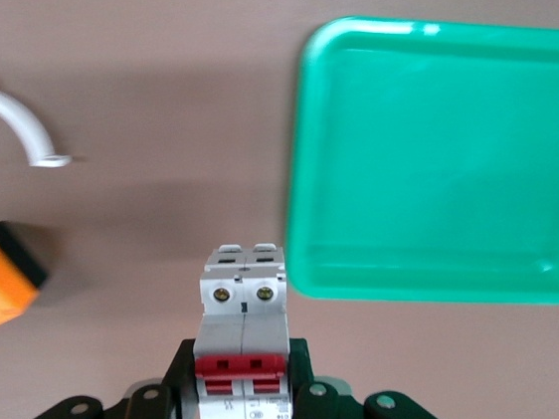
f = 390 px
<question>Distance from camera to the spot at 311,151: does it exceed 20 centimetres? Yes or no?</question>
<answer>yes</answer>
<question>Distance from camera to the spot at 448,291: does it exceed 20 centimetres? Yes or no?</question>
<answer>yes</answer>
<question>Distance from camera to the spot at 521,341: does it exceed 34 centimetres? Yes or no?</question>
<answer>yes</answer>
